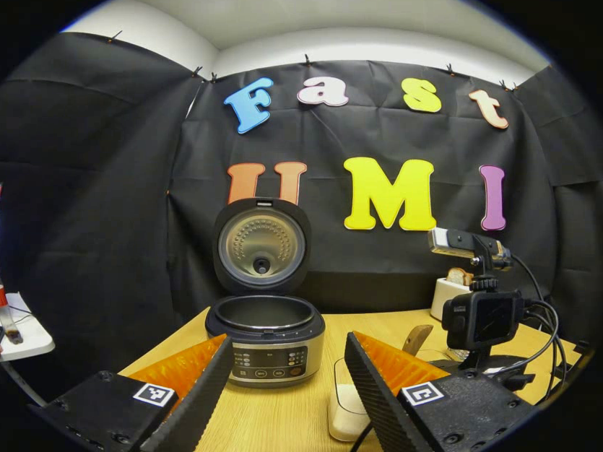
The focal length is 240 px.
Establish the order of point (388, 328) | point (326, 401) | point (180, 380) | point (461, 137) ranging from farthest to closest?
point (461, 137) > point (388, 328) > point (326, 401) > point (180, 380)

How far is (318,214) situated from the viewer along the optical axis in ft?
2.562

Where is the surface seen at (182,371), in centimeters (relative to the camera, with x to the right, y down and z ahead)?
(-6.0, 8.2, 8.2)

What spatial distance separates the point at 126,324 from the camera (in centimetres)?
59.4

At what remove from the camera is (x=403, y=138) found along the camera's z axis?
734 millimetres

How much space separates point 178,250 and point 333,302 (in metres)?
0.635

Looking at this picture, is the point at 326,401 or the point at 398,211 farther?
the point at 398,211

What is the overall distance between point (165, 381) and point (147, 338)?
902 millimetres

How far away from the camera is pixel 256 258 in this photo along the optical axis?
19.25 inches

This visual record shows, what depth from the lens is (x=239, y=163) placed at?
2.795 feet

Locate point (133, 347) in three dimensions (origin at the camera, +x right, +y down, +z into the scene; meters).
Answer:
(-0.655, 0.524, 0.586)

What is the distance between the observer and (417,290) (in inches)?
28.21

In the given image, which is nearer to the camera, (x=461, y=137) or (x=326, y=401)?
(x=326, y=401)

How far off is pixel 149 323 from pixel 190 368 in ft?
2.848

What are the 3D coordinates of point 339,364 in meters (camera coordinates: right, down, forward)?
(0.084, 0.329, 0.398)

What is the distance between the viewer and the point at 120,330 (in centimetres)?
56.3

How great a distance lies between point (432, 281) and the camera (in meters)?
0.699

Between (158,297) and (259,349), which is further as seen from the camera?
(158,297)

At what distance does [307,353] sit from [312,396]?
103mm

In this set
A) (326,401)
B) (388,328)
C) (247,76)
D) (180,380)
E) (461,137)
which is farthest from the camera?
(247,76)

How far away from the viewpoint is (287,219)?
1.553 ft

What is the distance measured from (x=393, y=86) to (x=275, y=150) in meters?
0.616

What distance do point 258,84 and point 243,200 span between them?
2.809 feet
